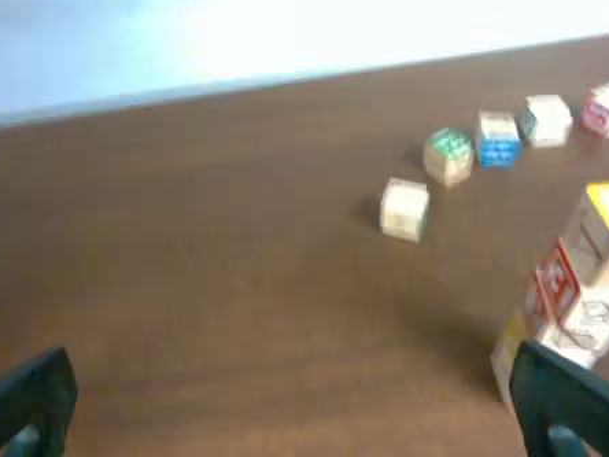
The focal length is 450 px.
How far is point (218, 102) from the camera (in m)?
0.555
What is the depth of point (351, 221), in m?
0.385
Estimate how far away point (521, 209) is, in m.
0.373
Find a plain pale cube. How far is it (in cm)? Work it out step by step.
Pixel: (546, 121)
Edges: (546, 95), (546, 146)
Apparent span = 146 − 95 = 51 px
True span ≈ 4.9 cm
Depth = focal length × true span / apparent span = 450 × 4.9 / 51 = 43.2 cm
